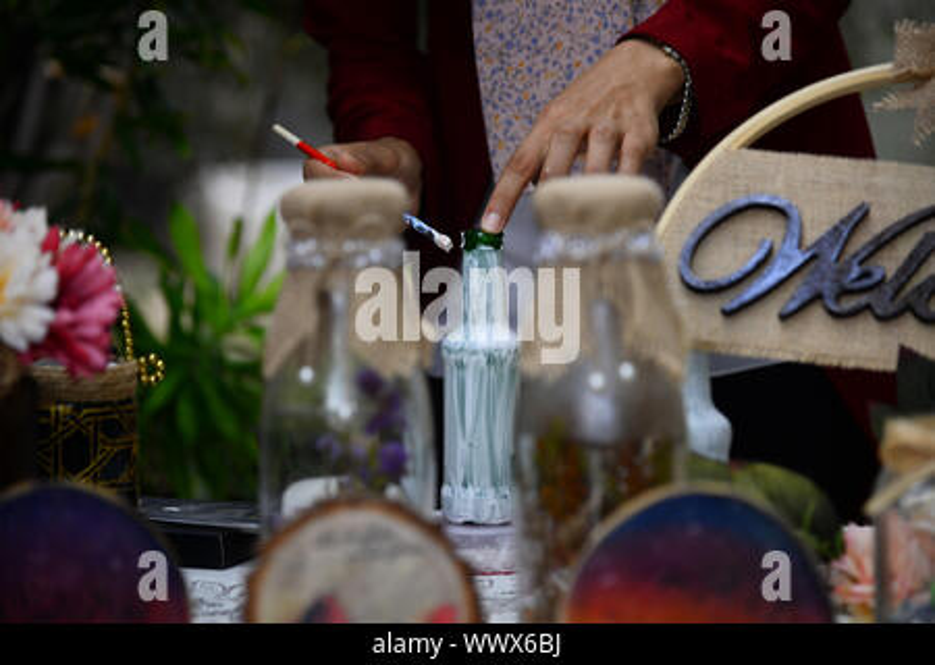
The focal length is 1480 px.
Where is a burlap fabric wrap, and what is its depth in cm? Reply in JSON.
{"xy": [609, 267], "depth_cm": 67.1}
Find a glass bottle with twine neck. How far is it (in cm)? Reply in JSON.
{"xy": [601, 387], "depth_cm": 67.0}
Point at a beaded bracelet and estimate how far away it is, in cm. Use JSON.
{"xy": [684, 88], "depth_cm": 99.5}
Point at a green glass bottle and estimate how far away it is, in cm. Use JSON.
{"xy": [481, 391], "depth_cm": 97.1}
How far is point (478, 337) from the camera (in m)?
0.980
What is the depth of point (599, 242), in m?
0.667
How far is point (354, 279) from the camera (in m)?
0.691
